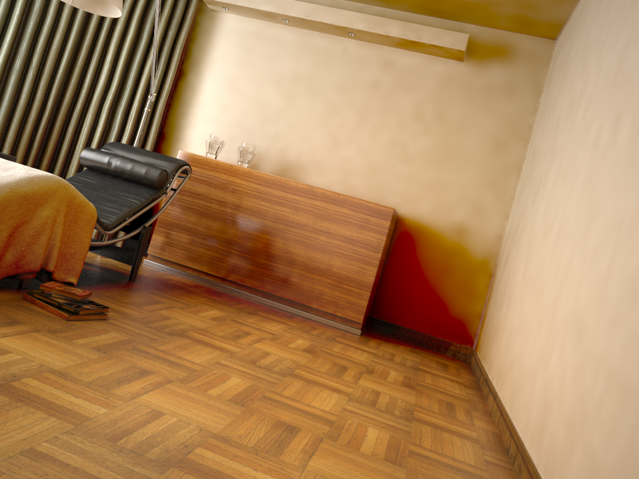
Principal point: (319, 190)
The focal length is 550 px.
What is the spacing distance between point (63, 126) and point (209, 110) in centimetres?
113

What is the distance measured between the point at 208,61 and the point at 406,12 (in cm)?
170

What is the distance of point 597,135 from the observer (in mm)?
2067

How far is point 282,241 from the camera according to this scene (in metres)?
3.91

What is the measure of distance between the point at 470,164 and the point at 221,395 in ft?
9.51

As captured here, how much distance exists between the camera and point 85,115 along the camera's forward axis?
168 inches

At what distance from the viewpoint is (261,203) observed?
13.0 feet

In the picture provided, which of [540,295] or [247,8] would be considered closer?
[540,295]

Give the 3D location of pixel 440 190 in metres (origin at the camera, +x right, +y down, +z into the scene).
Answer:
(0.92, 0.00, 4.17)

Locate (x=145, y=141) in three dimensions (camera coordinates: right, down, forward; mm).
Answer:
(-1411, -394, 4460)

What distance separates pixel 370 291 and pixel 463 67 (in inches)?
73.9

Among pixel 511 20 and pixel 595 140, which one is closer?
pixel 595 140

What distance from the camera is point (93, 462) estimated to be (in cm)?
117

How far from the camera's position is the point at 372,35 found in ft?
14.0

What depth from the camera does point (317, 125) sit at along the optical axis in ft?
14.5

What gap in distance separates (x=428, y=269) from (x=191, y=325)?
6.75ft

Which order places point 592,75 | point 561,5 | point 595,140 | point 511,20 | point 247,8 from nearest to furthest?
point 595,140 < point 592,75 < point 561,5 < point 511,20 < point 247,8

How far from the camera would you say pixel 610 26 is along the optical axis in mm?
2367

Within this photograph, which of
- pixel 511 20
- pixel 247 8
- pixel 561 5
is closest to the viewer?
pixel 561 5

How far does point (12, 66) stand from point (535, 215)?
3606mm

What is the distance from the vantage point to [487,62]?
423 cm

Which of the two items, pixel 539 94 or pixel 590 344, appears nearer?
pixel 590 344

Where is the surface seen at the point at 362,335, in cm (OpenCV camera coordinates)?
(29, 100, 378)
